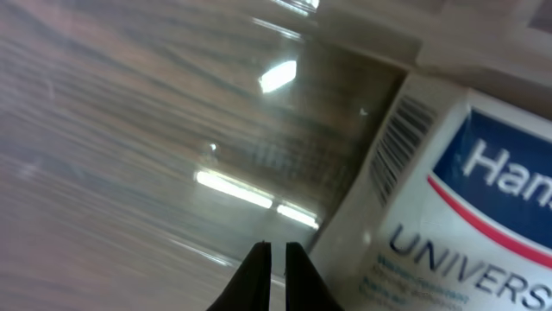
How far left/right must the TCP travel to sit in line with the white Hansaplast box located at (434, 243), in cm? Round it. right 4 centimeters
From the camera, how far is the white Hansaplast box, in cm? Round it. 8 centimeters
